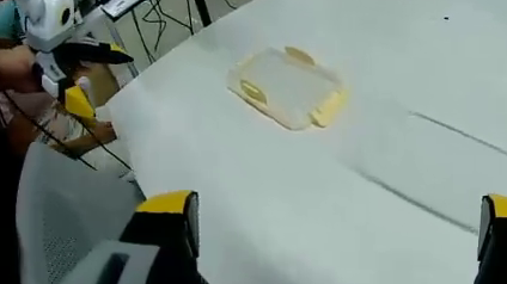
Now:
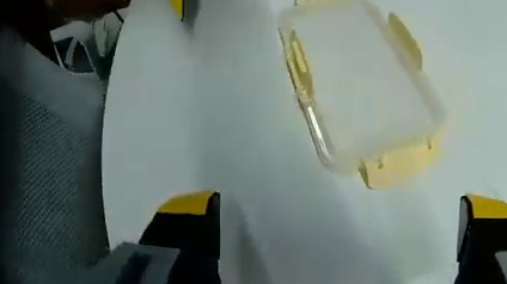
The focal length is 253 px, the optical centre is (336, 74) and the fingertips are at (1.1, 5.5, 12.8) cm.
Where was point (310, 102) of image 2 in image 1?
[268, 108]
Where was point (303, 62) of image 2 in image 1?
[255, 89]
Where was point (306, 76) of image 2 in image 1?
[260, 95]
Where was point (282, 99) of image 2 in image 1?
[251, 115]
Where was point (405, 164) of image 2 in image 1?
[333, 107]
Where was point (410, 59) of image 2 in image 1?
[305, 63]
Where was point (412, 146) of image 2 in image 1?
[331, 97]
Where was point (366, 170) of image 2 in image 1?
[315, 119]
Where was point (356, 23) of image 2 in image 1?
[270, 62]
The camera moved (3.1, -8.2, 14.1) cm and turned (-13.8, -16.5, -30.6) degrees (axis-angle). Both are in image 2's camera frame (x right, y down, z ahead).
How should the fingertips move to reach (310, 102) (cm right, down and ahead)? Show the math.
In image 1: (268, 108)
Lens distortion: small
Corrected for the turn = (268, 108) rotated by (13.8, 16.5, 30.6) degrees = (348, 30)
Shift in y = 30 - 102 = -72 px
Pixels from centre = 30 - 74 = -44 px
Depth = (focal length · move down - pixels from centre · move ahead) / shift = (253 · (-8.2) - (-44) · 14.1) / (-72) = (-2074.6 - (-620.4)) / (-72) = -1454.2 / (-72) = 20.2 cm
Right of the camera = (x - centre x) · depth / focal length = (310 - 336) · 20.2 / 253 = -2.1 cm
Down from the camera = (y - centre y) · depth / focal length = (102 - 74) · 20.2 / 253 = 2.2 cm
Offset = (right, down, depth) - fingertips = (-2.1, 2.2, 20.2) - (1.1, 5.5, 12.8) = (-3.2, -3.3, 7.4) cm
Between the fingers? no
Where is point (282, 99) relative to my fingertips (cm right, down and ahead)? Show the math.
In image 1: (251, 115)
Lens distortion: small
Corrected for the turn = (251, 115) rotated by (13.8, 16.5, 30.6) degrees = (331, 28)
Shift in y = 28 - 99 = -71 px
Pixels from centre = 28 - 74 = -46 px
Depth = (focal length · move down - pixels from centre · move ahead) / shift = (253 · (-8.2) - (-46) · 14.1) / (-71) = (-2074.6 - (-648.6)) / (-71) = -1426 / (-71) = 20.1 cm
Right of the camera = (x - centre x) · depth / focal length = (282 - 336) · 20.1 / 253 = -4.3 cm
Down from the camera = (y - centre y) · depth / focal length = (99 - 74) · 20.1 / 253 = 2.0 cm
Offset = (right, down, depth) - fingertips = (-4.3, 2.0, 20.1) - (1.1, 5.5, 12.8) = (-5.4, -3.5, 7.3) cm
Between the fingers? no
